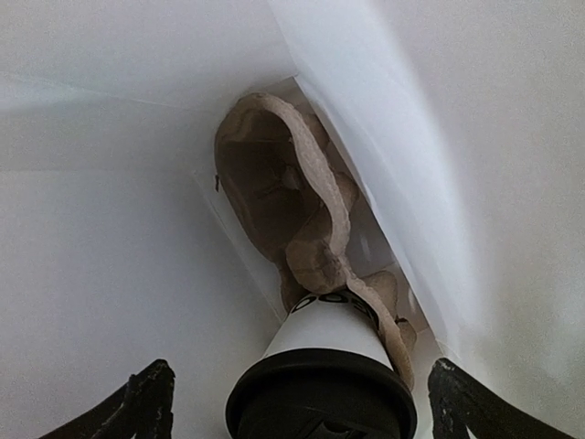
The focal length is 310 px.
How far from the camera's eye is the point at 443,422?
78mm

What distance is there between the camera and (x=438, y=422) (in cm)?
8.1

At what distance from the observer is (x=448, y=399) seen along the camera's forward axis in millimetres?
77

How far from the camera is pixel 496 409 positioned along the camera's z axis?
5.6 centimetres

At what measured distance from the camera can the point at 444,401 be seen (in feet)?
0.260
